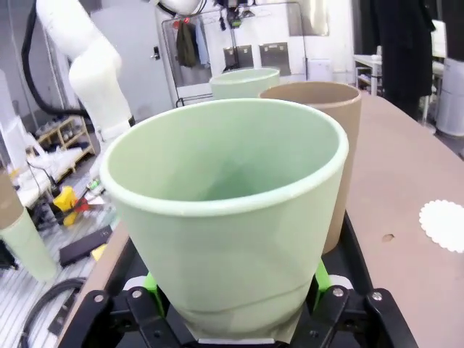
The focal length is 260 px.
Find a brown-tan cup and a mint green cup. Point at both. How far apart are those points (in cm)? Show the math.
Brown-tan cup: at (320, 92), depth ≈ 23.0 cm
Mint green cup: at (243, 83), depth ≈ 26.9 cm
Offset across the image ≈ 7.4 cm
Depth offset = 26.9 - 23.0 = 3.9 cm
Distance = sqrt(offset across the image^2 + depth offset^2) = sqrt(7.4^2 + 3.9^2) = 8.4 cm
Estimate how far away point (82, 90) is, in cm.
50.4
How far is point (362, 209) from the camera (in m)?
0.30
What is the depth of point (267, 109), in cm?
12.0
